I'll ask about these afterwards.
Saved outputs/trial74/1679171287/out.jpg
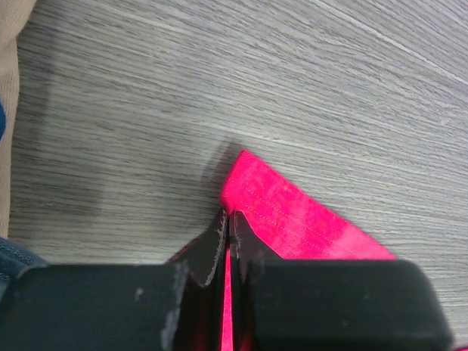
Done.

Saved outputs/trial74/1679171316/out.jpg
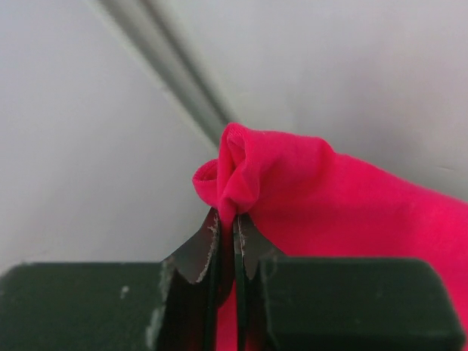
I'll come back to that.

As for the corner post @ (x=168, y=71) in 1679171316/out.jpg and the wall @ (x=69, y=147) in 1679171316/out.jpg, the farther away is the corner post.
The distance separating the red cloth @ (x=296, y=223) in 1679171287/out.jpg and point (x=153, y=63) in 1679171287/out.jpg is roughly 10.9 cm.
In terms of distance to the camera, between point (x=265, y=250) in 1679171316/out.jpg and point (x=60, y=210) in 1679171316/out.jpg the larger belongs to point (x=60, y=210) in 1679171316/out.jpg.
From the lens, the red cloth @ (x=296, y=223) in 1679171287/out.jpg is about 16.5 cm away.
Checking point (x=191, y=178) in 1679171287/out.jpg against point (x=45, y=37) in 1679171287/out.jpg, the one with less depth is point (x=45, y=37) in 1679171287/out.jpg.
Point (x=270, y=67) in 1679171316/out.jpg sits 23.0 cm from the camera.
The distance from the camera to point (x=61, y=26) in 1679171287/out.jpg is 11.1 cm.
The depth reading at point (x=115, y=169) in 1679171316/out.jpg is 25.0 cm.
